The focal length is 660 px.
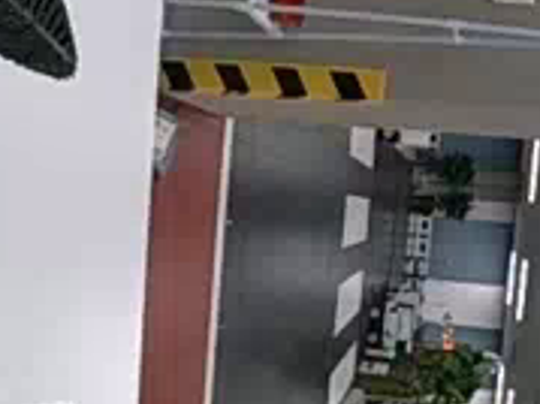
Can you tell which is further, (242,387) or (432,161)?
(432,161)

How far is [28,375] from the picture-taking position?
37.7cm

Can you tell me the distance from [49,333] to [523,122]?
6.849 ft

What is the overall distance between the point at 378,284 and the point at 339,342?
10.653 feet

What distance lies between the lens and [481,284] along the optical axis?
1128.2 cm

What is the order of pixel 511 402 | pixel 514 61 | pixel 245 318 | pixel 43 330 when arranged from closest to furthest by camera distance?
pixel 43 330 → pixel 514 61 → pixel 245 318 → pixel 511 402

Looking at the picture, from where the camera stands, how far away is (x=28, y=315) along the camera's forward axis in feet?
1.23

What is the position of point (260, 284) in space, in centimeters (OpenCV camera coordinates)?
(-4.3, 48.8, 382.3)

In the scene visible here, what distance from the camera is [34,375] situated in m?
0.38

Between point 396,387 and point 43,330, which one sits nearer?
point 43,330

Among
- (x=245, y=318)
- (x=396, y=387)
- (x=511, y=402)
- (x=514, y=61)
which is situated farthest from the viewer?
(x=511, y=402)

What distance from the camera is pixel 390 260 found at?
1109.4cm

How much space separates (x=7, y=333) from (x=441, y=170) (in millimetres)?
11641

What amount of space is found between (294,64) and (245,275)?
5.671 feet

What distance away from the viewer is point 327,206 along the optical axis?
18.224 ft

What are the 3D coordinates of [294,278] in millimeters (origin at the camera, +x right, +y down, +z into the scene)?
(182, 551, 4633)

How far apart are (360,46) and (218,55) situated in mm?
450

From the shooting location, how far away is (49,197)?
0.39 metres

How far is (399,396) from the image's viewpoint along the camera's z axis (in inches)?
321.05

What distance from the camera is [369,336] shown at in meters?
9.06

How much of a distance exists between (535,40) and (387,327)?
7496mm

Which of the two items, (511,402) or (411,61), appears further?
(511,402)

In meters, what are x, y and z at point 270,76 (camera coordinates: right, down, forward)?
(0.006, -0.392, 2.099)
